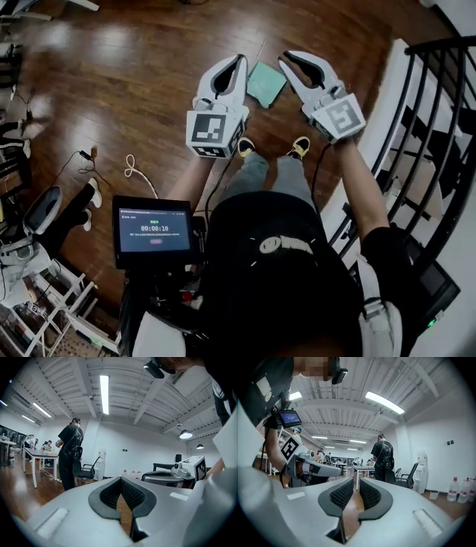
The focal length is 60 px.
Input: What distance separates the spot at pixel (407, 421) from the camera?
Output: 1.41 metres
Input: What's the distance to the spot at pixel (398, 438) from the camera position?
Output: 1.78 metres
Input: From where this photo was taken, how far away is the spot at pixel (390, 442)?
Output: 2.23 metres
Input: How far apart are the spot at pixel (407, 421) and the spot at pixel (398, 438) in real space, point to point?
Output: 0.68 metres
